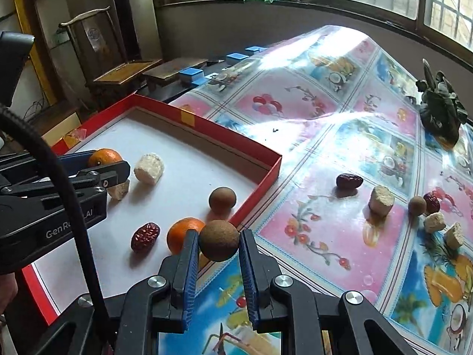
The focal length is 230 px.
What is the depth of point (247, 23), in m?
1.247
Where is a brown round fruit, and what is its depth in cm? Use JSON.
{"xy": [218, 241], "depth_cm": 11.8}
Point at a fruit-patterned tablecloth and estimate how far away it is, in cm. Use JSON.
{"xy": [325, 231], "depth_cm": 19.7}
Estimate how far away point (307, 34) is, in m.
0.433
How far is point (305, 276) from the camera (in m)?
0.170
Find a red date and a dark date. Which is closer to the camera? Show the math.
Red date: pixel (145, 237), depth ≈ 18.7 cm
Dark date: pixel (349, 181), depth ≈ 21.8 cm
Compare the depths: 18.7 < 21.8
Answer: red date
